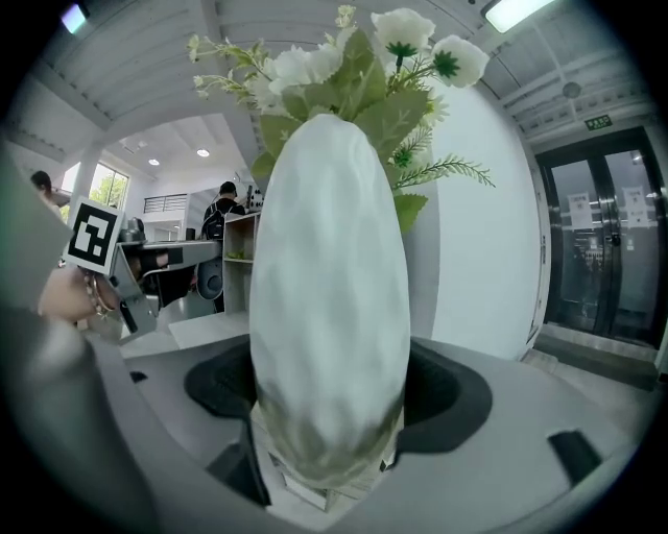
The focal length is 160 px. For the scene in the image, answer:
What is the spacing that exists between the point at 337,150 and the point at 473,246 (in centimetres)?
58.3

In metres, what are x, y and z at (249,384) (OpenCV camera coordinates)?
(-0.043, 0.061, 0.062)

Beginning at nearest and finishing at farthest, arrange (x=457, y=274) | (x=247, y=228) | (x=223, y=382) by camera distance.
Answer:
1. (x=223, y=382)
2. (x=457, y=274)
3. (x=247, y=228)

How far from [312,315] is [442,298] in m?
0.473

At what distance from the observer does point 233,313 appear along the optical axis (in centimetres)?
83.4

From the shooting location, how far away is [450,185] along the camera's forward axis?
0.389 m

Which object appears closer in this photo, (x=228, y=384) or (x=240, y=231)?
(x=228, y=384)

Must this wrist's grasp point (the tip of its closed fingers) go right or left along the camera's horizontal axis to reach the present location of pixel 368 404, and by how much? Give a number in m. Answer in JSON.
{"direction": "right", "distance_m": 0.021}

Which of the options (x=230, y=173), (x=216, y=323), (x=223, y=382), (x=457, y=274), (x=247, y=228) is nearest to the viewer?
(x=223, y=382)

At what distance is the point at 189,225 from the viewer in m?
2.533

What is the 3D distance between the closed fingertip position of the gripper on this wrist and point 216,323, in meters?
0.855

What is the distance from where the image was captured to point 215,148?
3.730 metres

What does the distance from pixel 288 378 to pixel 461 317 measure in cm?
59.2

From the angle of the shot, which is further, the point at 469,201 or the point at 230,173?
the point at 230,173

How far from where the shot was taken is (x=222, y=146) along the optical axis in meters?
3.792

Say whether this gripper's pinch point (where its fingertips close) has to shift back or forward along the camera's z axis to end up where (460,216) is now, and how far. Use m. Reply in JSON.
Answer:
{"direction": "forward", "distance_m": 0.296}

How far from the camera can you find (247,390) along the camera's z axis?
0.198 feet

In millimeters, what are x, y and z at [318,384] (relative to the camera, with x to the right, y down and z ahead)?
(-6, 45, 50)

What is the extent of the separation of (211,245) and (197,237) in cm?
400.9

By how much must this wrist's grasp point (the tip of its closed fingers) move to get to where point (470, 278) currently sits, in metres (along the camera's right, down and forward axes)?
(0.452, -0.003, 0.317)

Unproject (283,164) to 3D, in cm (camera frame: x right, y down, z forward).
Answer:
(-2.4, -4.6, 6.4)

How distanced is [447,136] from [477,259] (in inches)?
17.44

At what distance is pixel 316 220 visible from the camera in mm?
56

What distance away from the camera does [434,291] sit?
0.401 metres

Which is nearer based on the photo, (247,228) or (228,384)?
(228,384)

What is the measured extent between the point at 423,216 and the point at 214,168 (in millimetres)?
6031

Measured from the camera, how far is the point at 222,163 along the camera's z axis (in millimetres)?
3879
